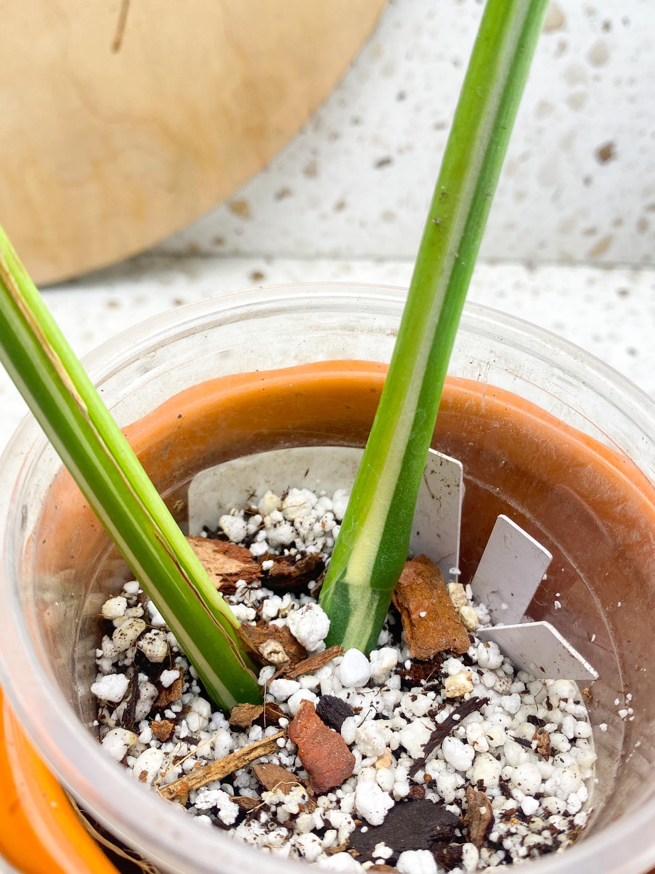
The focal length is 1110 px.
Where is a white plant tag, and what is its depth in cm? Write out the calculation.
Location: (329, 480)
Endpoints: (198, 475), (460, 508)
Size in the image = √((460 - 198)² + (508 - 475)²) = 264 px
Actual size ≈ 4.8 cm
Distance from the camera = focal length × actual size / size in the image = 1110 × 4.8 / 264 = 20.2 cm
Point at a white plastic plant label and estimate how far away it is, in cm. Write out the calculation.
Location: (540, 651)
Endpoints: (479, 628), (597, 676)
Size in the image = √((597 - 479)² + (676 - 628)²) = 127 px
Actual size ≈ 2.1 cm
Distance from the camera = focal length × actual size / size in the image = 1110 × 2.1 / 127 = 18.4 cm
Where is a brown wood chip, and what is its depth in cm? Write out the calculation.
Location: (221, 767)
Endpoints: (161, 795), (285, 735)
Size in the image = √((285 - 161)² + (795 - 735)²) = 138 px
Actual size ≈ 2.1 cm
Distance from the camera = focal length × actual size / size in the image = 1110 × 2.1 / 138 = 16.9 cm
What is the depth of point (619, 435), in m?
0.18
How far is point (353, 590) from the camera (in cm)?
17.8
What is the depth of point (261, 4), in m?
0.24
